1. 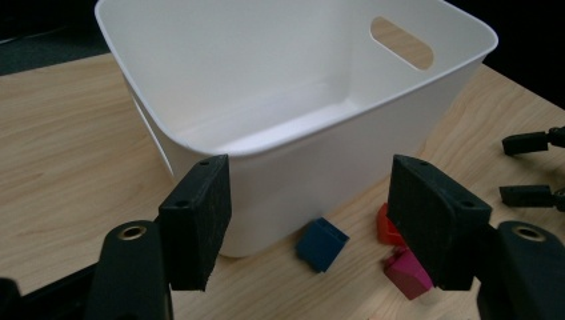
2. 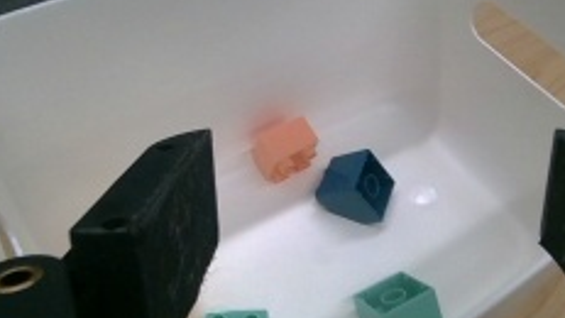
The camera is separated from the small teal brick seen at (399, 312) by 256 mm.
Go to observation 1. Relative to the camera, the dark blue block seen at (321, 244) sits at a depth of 232 mm.
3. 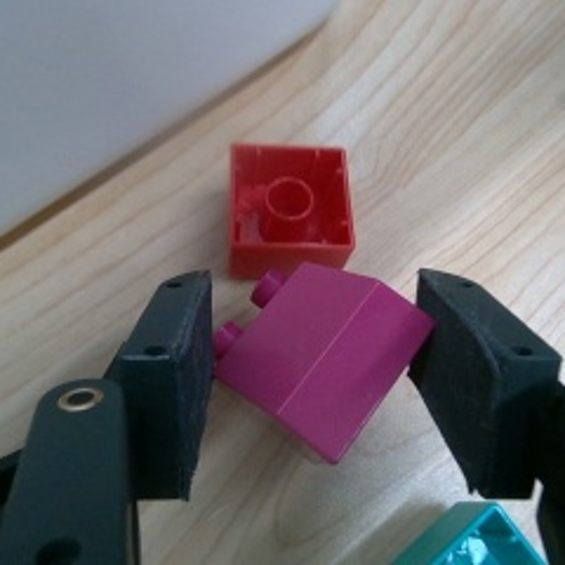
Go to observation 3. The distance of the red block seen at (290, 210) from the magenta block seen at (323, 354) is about 55 mm.
